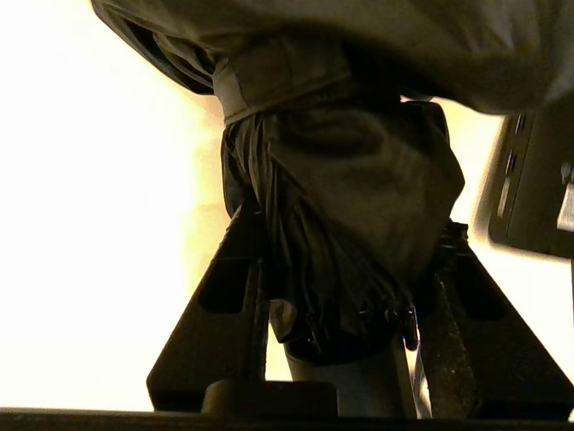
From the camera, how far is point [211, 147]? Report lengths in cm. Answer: Roughly 26.2 cm
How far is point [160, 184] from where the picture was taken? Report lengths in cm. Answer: Roughly 26.3 cm
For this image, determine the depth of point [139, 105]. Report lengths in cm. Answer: Roughly 24.4 cm
